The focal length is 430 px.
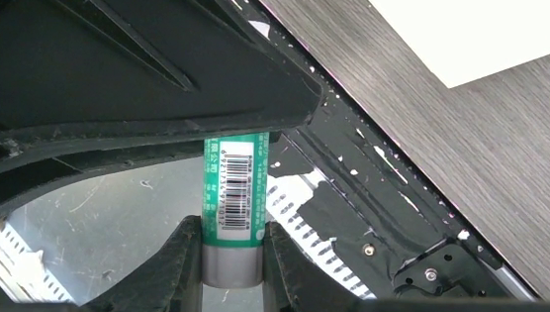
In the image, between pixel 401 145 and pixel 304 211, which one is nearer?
pixel 401 145

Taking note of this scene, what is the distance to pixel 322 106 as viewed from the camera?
0.37m

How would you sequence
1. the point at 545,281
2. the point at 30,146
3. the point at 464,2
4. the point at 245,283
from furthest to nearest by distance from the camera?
1. the point at 545,281
2. the point at 464,2
3. the point at 245,283
4. the point at 30,146

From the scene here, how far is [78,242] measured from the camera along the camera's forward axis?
0.52 metres

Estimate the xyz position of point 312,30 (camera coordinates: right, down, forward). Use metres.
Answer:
(0.029, -0.102, 0.355)

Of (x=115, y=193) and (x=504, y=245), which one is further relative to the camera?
(x=115, y=193)

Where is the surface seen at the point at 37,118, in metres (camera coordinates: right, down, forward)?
(-0.053, -0.008, 0.092)

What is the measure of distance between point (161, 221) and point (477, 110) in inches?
12.77

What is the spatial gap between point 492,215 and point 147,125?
323 mm

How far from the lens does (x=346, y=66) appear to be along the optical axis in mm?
354

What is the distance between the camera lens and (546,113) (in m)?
0.31

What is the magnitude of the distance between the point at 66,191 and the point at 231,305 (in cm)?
24.2

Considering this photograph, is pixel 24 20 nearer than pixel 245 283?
Yes

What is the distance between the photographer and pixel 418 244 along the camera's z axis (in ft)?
1.22

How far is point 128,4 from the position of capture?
4.02 inches

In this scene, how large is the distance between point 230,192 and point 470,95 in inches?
10.52

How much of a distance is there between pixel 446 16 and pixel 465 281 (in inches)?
8.36

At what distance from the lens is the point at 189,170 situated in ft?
1.43

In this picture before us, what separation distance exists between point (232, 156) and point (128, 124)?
0.03 meters

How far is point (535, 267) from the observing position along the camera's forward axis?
1.134ft

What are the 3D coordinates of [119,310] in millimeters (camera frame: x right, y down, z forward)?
(-26, 25, 67)

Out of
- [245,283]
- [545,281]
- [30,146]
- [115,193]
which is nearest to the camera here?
[30,146]

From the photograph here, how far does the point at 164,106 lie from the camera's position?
0.333 feet
